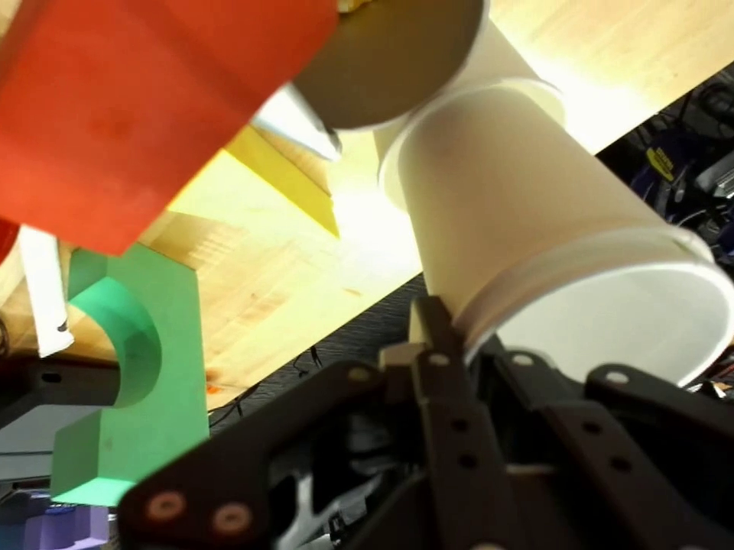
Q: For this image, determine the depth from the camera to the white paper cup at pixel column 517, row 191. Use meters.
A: 0.154 meters
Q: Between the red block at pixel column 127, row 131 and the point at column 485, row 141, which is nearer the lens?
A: The red block at pixel column 127, row 131
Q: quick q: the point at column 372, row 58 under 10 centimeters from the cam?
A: No
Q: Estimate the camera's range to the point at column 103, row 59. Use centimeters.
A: 8.8 centimeters
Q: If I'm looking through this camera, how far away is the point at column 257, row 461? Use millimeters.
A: 92 millimeters
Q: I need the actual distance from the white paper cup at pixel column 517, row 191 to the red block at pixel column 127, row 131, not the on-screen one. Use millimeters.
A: 99 millimeters
